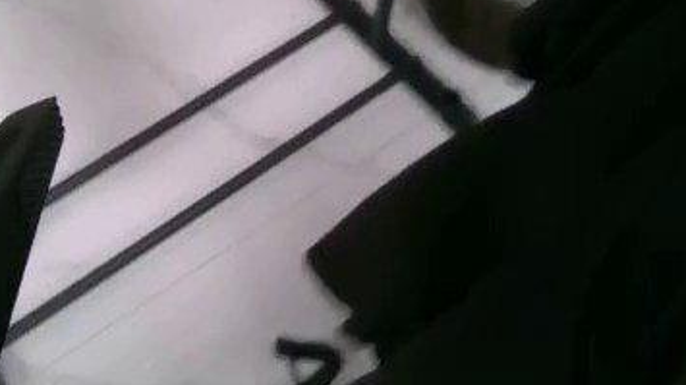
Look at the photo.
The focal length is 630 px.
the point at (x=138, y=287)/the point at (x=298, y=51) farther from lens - the point at (x=298, y=51)
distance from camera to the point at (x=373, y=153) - 912 mm
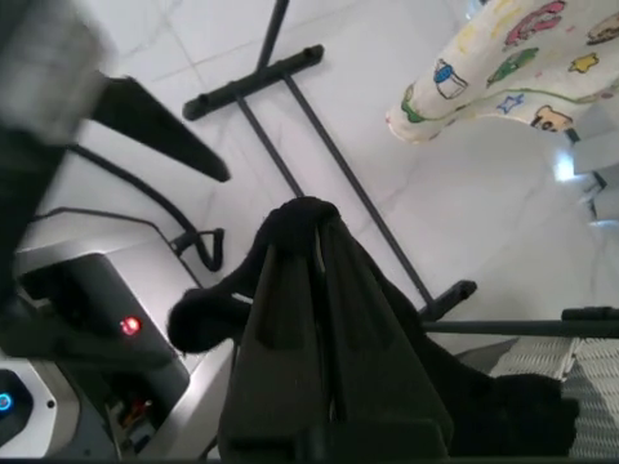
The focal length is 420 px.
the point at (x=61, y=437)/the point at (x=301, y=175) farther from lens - the point at (x=301, y=175)
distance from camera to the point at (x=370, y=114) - 1131 mm
